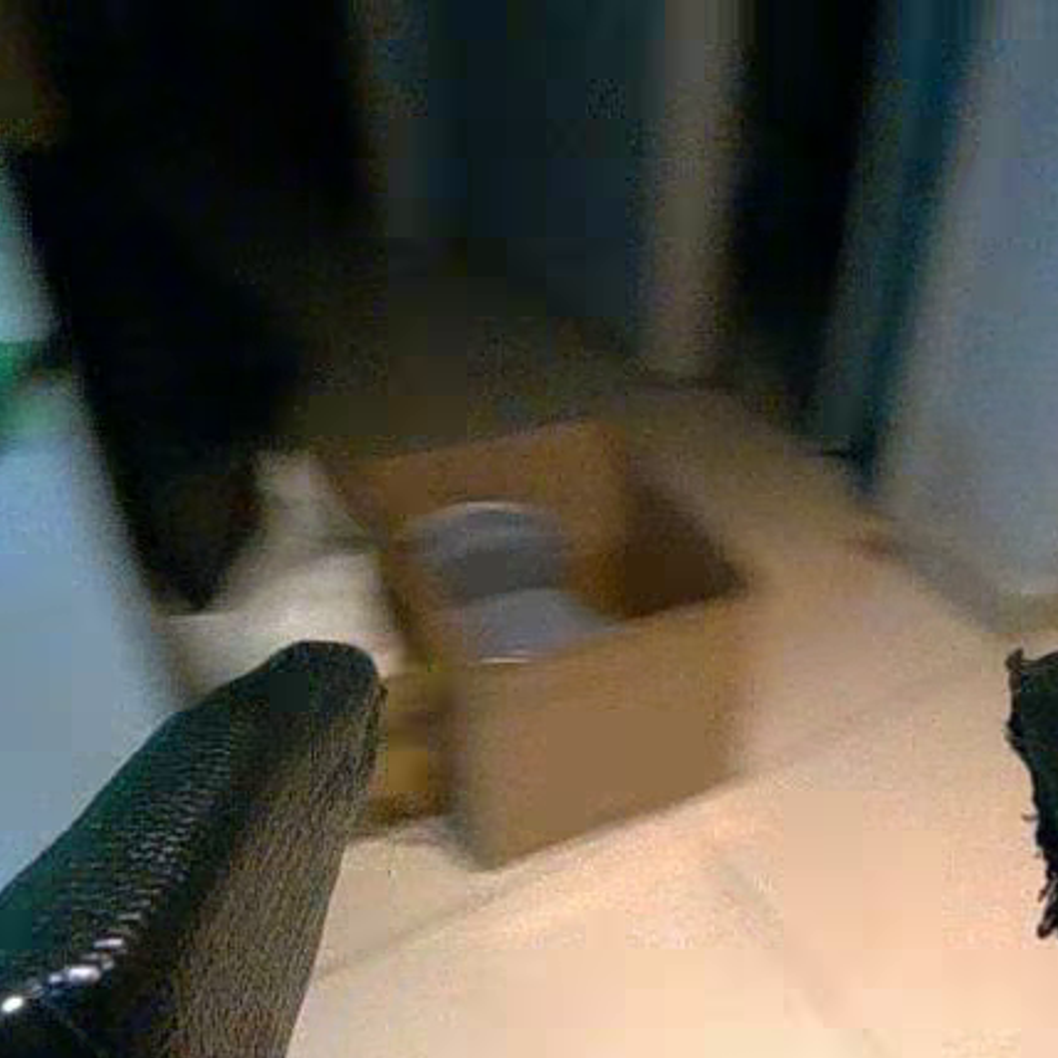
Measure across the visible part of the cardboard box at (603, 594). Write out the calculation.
Actual size: about 29.4 cm
Edges: (429, 658), (725, 551)
Size in pixels = sqrt((725 - 429)^2 + (658 - 551)^2) = 315 px
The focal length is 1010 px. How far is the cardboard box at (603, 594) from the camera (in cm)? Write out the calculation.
Distance = focal length * actual size / size in pixels = 1010 * 29.4 / 315 = 94.3 cm
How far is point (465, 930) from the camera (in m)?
0.91
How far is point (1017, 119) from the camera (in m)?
0.99
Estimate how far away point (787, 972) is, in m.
0.89
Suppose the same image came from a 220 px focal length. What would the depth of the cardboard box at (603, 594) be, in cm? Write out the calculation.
Distance = focal length * actual size / size in pixels = 220 * 29.4 / 315 = 20.5 cm
